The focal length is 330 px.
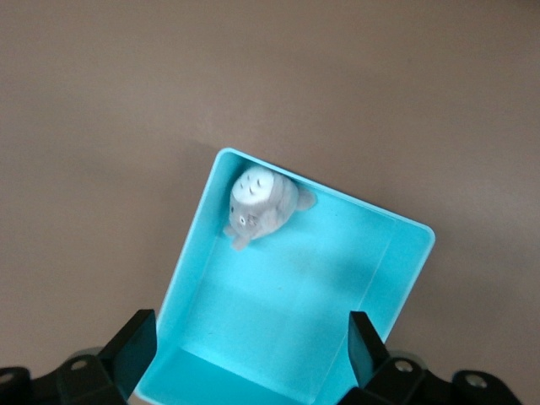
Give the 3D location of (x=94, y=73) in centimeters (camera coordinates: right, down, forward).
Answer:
(-25.0, -18.6, 45.5)

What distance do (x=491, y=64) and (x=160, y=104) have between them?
42.8 cm

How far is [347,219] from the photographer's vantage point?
0.44 m

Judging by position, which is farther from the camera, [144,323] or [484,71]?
[484,71]

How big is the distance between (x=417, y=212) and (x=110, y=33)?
0.48 metres

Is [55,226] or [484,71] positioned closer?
[484,71]

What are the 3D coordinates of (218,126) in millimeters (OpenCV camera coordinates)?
(-74, -109, 445)

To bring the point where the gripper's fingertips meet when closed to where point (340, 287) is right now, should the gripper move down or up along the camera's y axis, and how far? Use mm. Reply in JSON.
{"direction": "down", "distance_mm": 50}

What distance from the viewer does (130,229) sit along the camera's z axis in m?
0.48

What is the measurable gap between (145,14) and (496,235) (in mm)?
550

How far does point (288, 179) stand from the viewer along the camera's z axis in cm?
38.9

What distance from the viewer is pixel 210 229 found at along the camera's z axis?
423mm

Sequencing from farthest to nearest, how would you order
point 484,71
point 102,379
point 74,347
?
point 74,347
point 484,71
point 102,379

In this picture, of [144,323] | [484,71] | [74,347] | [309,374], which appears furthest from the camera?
[74,347]

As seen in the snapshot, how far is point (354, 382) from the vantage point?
1.248ft

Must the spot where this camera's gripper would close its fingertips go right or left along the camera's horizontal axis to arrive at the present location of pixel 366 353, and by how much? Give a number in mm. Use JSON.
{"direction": "right", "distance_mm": 45}

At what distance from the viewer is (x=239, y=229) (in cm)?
39.8

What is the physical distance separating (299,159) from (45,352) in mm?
507

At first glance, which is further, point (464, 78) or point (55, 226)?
point (55, 226)

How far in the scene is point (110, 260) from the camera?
48.8cm

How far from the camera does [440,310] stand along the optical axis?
1.449 ft

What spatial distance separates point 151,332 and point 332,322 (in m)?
0.36

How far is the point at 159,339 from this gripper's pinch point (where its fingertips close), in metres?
0.29

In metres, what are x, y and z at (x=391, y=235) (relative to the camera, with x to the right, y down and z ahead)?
(0.159, 0.040, 0.436)

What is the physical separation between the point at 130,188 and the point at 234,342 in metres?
0.27

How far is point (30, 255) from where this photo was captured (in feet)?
1.65

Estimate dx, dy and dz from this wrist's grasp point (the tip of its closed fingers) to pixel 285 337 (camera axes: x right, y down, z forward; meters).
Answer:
(0.029, 0.126, 0.306)
